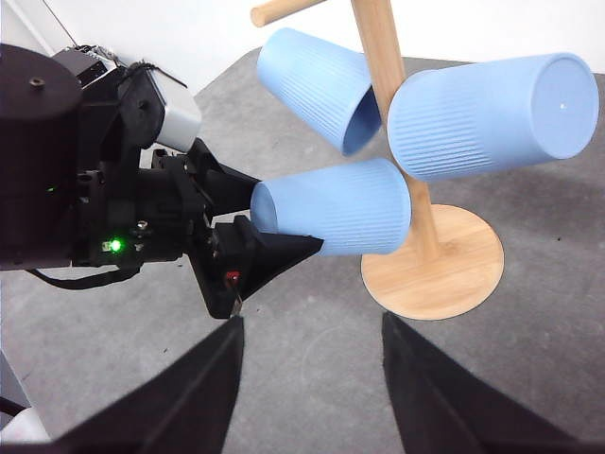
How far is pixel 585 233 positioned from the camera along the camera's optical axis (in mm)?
435

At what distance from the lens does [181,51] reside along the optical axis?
1320 mm

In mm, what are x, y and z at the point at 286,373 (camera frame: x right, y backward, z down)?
(-25, -444, 153)

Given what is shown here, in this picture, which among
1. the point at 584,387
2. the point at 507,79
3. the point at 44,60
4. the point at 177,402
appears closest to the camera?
the point at 177,402

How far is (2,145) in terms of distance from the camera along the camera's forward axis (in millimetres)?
198

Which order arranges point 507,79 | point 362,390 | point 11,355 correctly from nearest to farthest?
1. point 507,79
2. point 362,390
3. point 11,355

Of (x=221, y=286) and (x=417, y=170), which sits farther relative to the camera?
(x=417, y=170)

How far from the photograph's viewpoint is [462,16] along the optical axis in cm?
64.8

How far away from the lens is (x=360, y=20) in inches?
11.03

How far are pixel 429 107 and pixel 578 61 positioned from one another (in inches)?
3.28

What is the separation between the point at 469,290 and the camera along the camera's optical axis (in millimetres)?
426

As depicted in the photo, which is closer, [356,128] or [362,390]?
[356,128]

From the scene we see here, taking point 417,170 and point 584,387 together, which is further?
point 584,387

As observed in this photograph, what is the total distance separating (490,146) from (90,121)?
239 millimetres

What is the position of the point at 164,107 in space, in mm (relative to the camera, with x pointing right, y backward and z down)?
(-84, -245, -68)

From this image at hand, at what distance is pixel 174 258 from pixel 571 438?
0.270 metres

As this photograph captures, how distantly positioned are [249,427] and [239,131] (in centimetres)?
53.5

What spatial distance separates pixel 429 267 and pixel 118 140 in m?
0.327

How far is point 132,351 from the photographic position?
0.529 metres

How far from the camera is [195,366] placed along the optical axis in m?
0.092

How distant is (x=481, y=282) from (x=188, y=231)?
293 millimetres

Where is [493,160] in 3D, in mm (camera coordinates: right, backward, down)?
(112, -263, -40)

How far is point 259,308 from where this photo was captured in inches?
20.14
